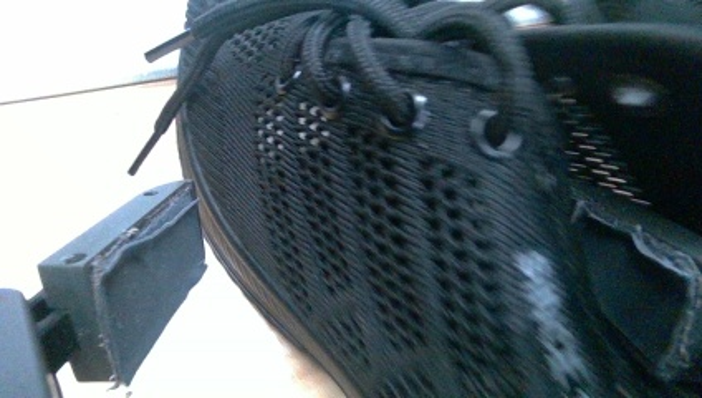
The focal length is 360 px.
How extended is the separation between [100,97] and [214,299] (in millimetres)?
109

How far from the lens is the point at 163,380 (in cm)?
11.2

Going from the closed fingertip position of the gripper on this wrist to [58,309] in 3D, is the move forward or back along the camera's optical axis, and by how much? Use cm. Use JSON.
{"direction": "back", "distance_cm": 5.5}

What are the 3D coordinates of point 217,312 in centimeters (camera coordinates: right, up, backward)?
(-4.7, -4.0, -12.5)

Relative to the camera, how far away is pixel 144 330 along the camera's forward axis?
6.9 cm

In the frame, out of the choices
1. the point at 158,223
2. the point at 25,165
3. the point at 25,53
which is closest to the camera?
the point at 158,223

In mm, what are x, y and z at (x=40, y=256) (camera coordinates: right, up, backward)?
(-107, -20, -123)

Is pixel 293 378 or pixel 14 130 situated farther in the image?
pixel 14 130

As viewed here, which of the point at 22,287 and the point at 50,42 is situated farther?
the point at 50,42

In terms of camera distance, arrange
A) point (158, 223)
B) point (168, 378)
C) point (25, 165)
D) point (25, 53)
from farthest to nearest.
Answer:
point (25, 53), point (25, 165), point (168, 378), point (158, 223)

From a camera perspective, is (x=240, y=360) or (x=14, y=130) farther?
(x=14, y=130)

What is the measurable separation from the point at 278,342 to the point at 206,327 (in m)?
0.03

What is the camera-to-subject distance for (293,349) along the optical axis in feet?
0.41

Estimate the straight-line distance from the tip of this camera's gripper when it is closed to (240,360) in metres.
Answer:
0.07

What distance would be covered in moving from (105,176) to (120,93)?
0.04m

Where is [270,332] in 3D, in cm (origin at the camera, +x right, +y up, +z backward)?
(-2.8, -4.7, -12.6)

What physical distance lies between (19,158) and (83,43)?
0.223ft

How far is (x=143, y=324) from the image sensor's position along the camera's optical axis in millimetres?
68

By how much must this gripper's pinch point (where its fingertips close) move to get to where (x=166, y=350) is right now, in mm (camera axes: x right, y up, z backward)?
(-70, -48, -5)

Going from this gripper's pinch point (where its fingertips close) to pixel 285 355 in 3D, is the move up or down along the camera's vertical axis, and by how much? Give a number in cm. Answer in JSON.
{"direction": "down", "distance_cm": 5.2}

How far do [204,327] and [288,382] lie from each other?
0.03m

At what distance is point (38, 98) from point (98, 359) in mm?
148

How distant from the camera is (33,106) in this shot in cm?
15.1

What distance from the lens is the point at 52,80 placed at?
0.518ft

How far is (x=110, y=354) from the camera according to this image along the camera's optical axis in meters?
0.06

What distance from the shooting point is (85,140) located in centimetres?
14.8

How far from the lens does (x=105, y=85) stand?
162 mm
